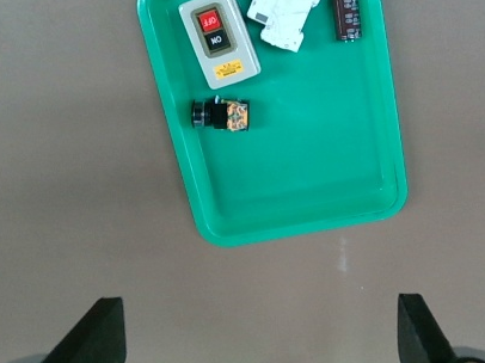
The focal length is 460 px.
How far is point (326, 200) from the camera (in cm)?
58.8
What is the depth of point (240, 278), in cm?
61.8
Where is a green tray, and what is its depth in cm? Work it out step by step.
Location: (317, 165)
Edge pixels: (166, 117), (391, 72)
Span in the image = sqrt((391 - 166)^2 + (117 - 72)^2) = 229 px
Actual span: about 25.9 cm
Depth = focal length * actual span / span in the image = 460 * 25.9 / 229 = 52.0 cm
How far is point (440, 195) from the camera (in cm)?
58.9
